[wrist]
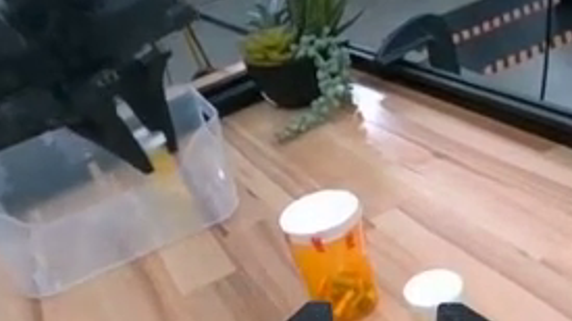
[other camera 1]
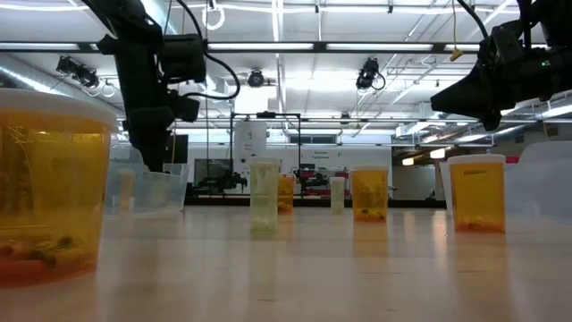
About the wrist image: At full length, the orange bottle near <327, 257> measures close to 7.9 centimeters.
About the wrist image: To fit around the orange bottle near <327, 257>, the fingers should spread 4.0 centimeters.
